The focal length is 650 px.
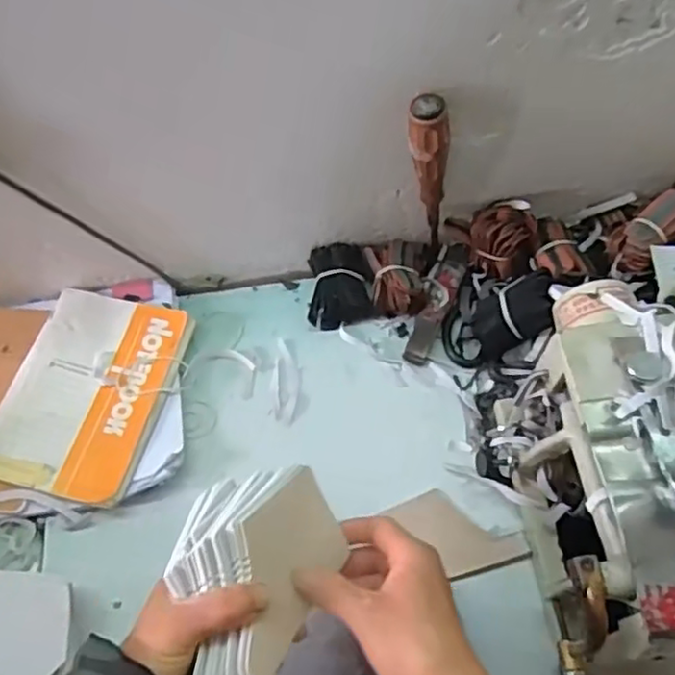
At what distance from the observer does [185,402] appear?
62.8cm

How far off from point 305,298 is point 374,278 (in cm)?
7.6

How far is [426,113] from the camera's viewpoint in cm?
50.0

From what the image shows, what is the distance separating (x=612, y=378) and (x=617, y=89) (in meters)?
0.274

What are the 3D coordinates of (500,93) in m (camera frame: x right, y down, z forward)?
(0.132, -0.198, 0.528)

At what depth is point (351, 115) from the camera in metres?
0.608

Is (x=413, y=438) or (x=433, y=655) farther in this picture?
(x=413, y=438)

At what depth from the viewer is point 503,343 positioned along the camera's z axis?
0.633 m

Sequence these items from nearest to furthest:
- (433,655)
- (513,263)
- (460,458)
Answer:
(433,655), (460,458), (513,263)

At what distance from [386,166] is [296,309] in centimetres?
17.0

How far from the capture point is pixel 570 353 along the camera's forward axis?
1.564ft

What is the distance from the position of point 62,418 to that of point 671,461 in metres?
0.506

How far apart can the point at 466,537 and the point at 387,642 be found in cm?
22.3

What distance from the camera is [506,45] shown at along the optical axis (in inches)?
19.22

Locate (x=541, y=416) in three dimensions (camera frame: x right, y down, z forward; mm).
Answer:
(177, 69, 566)

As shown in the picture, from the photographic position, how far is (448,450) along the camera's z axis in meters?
0.601

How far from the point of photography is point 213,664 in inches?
14.59

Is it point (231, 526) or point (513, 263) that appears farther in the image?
point (513, 263)

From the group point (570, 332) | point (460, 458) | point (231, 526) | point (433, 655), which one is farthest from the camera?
point (460, 458)

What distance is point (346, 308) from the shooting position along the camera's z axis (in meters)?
0.647

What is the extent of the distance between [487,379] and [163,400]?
0.310 meters

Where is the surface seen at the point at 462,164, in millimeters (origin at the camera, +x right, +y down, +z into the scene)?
(115, -158, 598)

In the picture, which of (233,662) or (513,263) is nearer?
(233,662)
